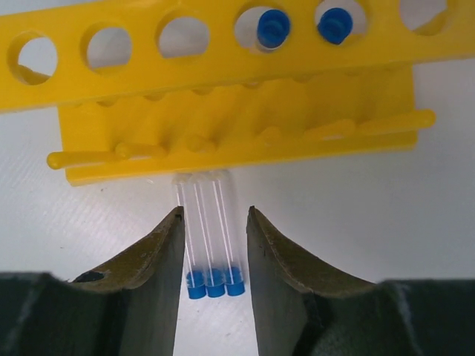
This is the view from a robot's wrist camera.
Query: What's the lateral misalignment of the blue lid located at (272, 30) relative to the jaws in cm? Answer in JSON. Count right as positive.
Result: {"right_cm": 2.3}
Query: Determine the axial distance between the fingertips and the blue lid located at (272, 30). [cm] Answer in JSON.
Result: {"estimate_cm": 4.4}
